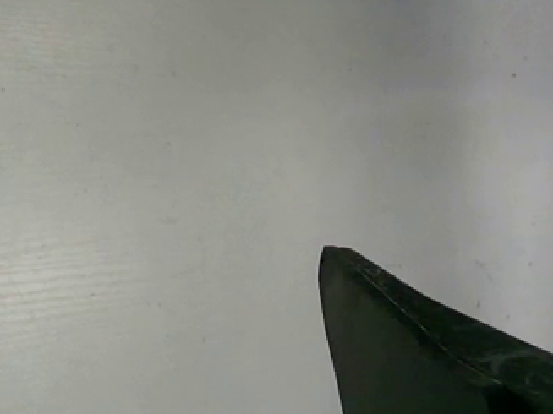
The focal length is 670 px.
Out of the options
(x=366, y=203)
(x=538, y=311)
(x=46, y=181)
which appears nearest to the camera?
(x=46, y=181)

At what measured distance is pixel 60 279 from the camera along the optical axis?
33.3 centimetres

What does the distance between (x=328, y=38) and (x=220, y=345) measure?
0.211 m

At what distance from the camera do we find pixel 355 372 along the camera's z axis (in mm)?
128

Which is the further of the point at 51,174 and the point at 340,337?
the point at 51,174

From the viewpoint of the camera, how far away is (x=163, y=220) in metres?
0.373

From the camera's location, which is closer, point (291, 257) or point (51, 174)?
point (51, 174)

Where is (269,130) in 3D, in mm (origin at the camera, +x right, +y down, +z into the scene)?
(-5, -48, 419)

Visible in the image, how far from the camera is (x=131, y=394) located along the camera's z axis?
37.2 cm

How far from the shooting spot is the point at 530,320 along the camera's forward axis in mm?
665

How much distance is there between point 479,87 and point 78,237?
0.368m

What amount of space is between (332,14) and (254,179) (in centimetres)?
12.4

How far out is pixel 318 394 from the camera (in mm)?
479

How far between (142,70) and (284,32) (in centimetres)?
10.7

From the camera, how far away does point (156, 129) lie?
0.362 metres

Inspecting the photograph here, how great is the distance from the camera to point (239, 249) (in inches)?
16.29

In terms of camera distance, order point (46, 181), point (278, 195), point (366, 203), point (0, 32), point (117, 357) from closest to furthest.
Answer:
point (0, 32) → point (46, 181) → point (117, 357) → point (278, 195) → point (366, 203)

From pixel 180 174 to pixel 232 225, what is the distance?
5.1cm

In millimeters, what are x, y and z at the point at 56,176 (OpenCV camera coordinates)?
(-111, -15, 325)

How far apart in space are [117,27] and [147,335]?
17.2cm

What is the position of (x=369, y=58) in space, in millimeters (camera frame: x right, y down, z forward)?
(63, -103, 473)

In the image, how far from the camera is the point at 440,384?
89mm

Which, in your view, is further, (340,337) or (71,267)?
(71,267)
